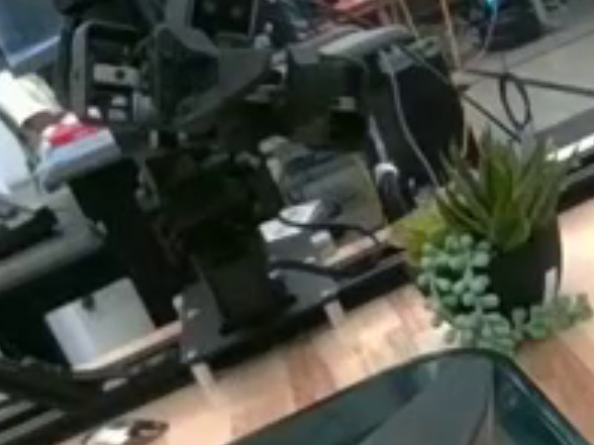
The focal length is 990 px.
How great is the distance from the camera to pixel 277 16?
614 mm

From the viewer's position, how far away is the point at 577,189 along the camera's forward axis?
73.0 centimetres

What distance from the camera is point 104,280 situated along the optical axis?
4.571 ft

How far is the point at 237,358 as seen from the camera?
76.0 centimetres

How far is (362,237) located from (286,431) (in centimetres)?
30.6

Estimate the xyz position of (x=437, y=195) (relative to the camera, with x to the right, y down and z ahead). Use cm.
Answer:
(8.8, -1.7, 60.5)

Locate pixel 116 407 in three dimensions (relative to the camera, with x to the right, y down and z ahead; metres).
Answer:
(-0.132, 0.141, 0.791)

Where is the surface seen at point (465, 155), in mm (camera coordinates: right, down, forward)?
(106, -42, 608)

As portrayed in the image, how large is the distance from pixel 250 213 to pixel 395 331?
0.514 ft

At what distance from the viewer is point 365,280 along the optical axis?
753mm

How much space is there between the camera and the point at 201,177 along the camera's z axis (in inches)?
29.19

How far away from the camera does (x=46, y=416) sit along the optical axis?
31.95 inches

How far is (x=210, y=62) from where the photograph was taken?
0.574 metres

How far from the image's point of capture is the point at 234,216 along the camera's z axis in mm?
759
